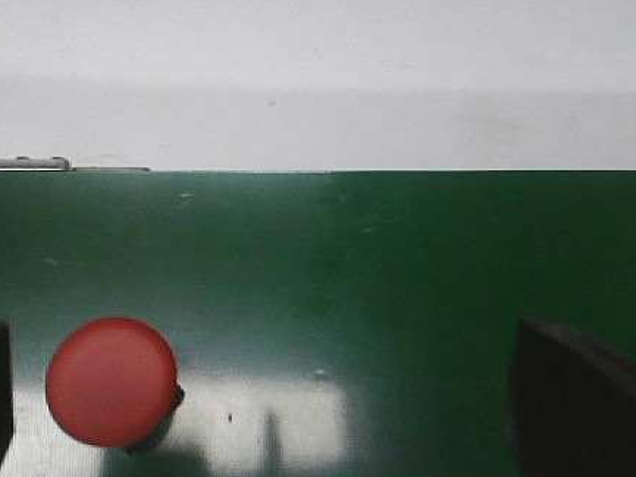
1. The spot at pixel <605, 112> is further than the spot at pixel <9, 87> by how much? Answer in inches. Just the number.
2.4
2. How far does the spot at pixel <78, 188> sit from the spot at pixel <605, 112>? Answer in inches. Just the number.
11.9
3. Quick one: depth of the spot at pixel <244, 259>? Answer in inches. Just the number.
11.8
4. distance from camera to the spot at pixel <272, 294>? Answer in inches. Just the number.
11.8
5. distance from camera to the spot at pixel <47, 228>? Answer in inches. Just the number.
11.3
